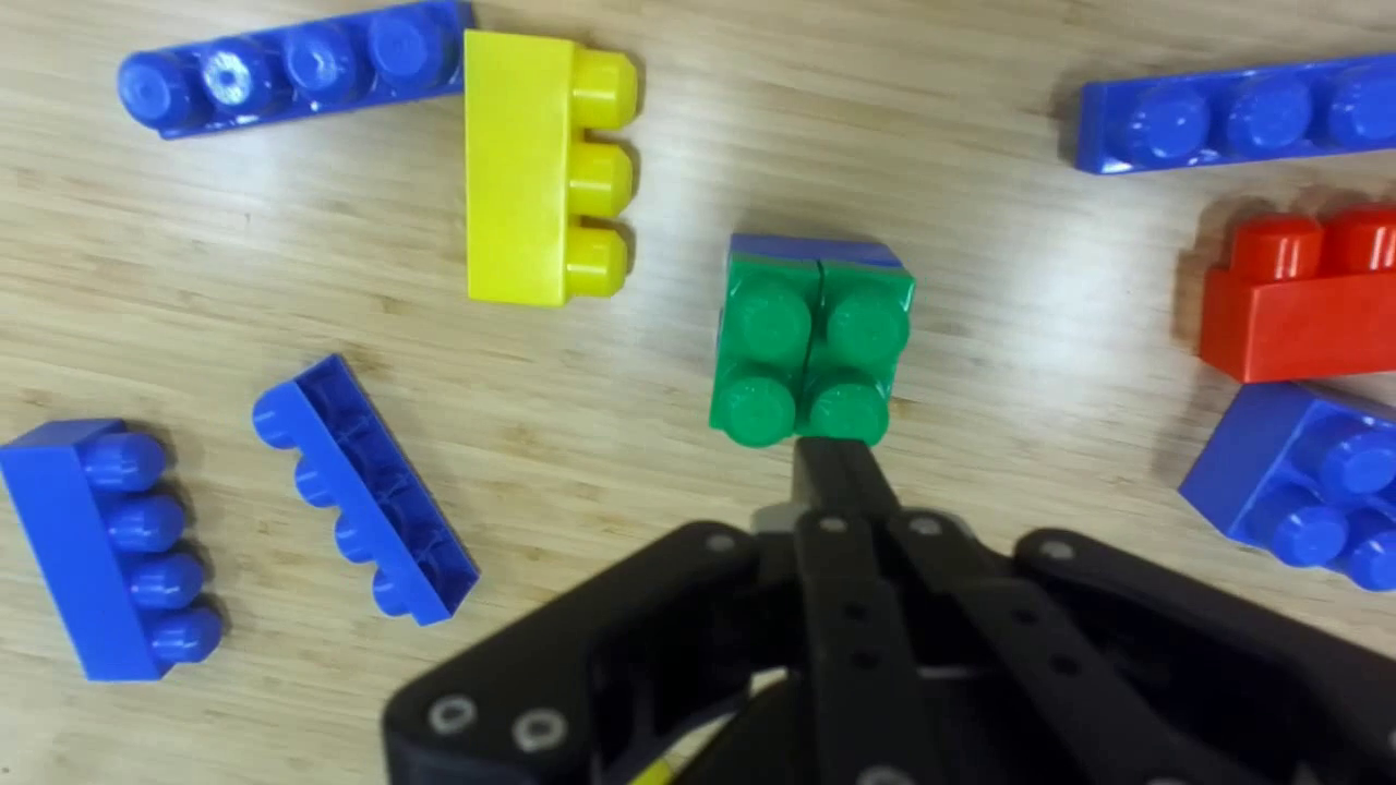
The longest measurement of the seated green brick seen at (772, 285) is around 64 millimeters.
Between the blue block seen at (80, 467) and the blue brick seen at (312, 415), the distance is 114 millimeters.
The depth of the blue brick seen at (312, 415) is 329 millimeters.
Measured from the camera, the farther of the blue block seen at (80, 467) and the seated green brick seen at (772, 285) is the blue block.
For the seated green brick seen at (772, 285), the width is 29 millimeters.
